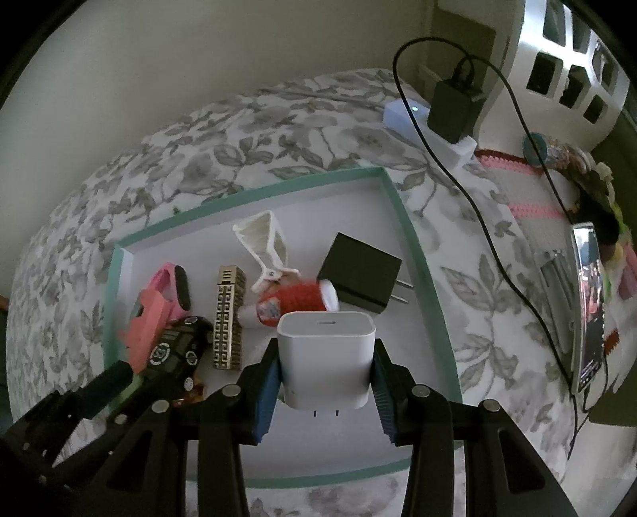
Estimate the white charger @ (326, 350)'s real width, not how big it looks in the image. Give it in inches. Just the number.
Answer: 1.5
